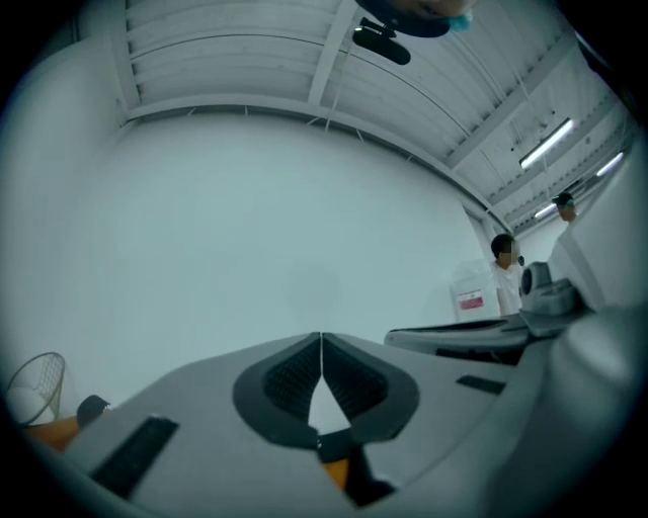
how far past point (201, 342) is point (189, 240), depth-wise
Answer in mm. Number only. 106
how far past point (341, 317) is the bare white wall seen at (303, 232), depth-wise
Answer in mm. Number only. 91
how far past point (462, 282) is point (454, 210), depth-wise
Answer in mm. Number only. 564
